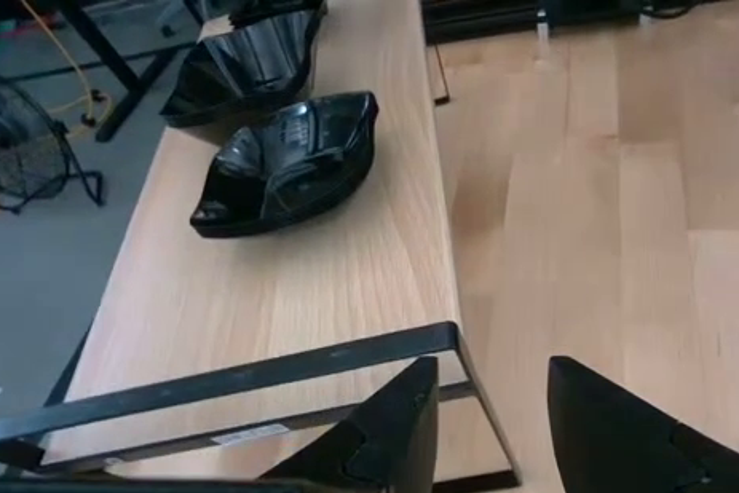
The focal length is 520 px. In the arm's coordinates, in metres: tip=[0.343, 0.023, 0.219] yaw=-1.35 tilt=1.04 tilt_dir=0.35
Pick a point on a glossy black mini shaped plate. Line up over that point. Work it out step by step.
Glossy black mini shaped plate: pixel (292, 165)
Spot straight below the gripper: below the image
Offset right in the image ≈ -0.097 m
Offset up in the image ≈ 0.163 m
Image right, in the arm's axes = (cos(yaw), sin(yaw)) = (cos(-1.35), sin(-1.35)) = (0.219, -0.976)
Image up, in the arm's axes = (-sin(yaw), cos(yaw)) = (0.976, 0.219)
Move = offset right × image right + offset up × image up = -0.097 × (0.219, -0.976) + 0.163 × (0.976, 0.219) = (0.138, 0.130) m
New position = tip + move = (0.343, 0.023) + (0.138, 0.130) = (0.481, 0.153) m
Distance to move = √(0.138² + 0.130²) = 0.190 m
Lined up before the move (within 0.02 m)? 0.190 ≥ 0.02, so no
